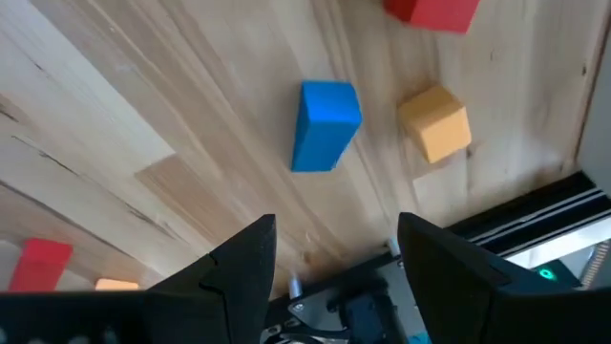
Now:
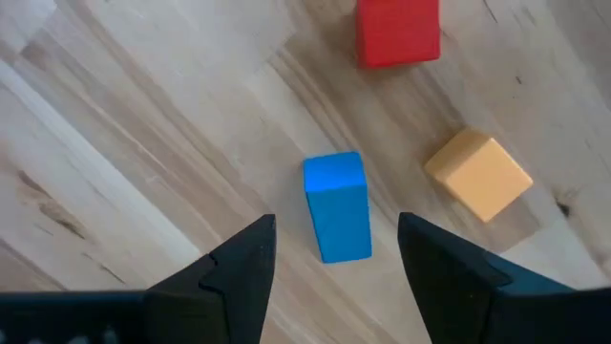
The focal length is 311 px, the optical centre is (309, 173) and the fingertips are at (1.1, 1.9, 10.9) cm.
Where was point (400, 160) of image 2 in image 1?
[382, 97]
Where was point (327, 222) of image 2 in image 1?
[310, 144]
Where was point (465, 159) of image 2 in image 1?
[440, 118]
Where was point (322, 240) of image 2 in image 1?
[298, 156]
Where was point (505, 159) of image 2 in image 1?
[465, 124]
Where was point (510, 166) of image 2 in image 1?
[465, 130]
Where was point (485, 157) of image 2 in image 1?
[454, 120]
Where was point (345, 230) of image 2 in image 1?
[324, 152]
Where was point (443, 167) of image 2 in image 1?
[418, 117]
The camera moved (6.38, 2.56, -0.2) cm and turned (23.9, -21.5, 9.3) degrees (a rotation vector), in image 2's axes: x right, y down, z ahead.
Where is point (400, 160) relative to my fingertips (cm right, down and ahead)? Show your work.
Match in image 1: (382, 97)
Lens distortion: small
Corrected for the turn = (382, 97) rotated by (-23.9, 21.5, -9.3) degrees = (517, 205)
Shift in x = 517 - 400 = 117 px
Pixels from centre = 517 - 309 = 208 px
Depth = (focal length * move right - pixels from centre * move ahead) / shift = (311 * 6.38 - 208 * (-0.2)) / 117 = (1984.18 - (-41.6)) / 117 = 2025.78 / 117 = 17.3 cm
Right of the camera = (x - centre x) * depth / focal length = (400 - 309) * 17.3 / 311 = 5.1 cm
Down from the camera = (y - centre y) * depth / focal length = (160 - 173) * 17.3 / 311 = -0.7 cm
Offset = (right, down, depth) - fingertips = (5.1, -0.7, 17.3) - (1.1, 1.9, 10.9) = (4.0, -2.6, 6.4) cm
Would closing now pinch that exact spot? no
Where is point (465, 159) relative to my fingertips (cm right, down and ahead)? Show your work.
Match in image 1: (440, 118)
Lens distortion: small
Corrected for the turn = (440, 118) rotated by (-23.9, 21.5, -9.3) degrees = (610, 216)
Shift in x = 610 - 465 = 145 px
Pixels from centre = 610 - 309 = 301 px
Depth = (focal length * move right - pixels from centre * move ahead) / shift = (311 * 6.38 - 301 * (-0.2)) / 145 = (1984.18 - (-60.2)) / 145 = 2044.38 / 145 = 14.1 cm
Right of the camera = (x - centre x) * depth / focal length = (465 - 309) * 14.1 / 311 = 7.1 cm
Down from the camera = (y - centre y) * depth / focal length = (159 - 173) * 14.1 / 311 = -0.6 cm
Offset = (right, down, depth) - fingertips = (7.1, -0.6, 14.1) - (1.1, 1.9, 10.9) = (6.0, -2.5, 3.2) cm
Would closing now pinch that exact spot? no
